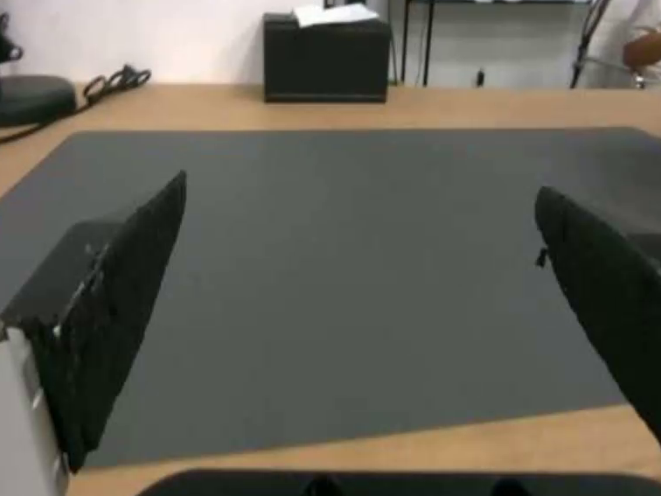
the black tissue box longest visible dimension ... 20 centimetres
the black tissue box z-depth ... 64 centimetres
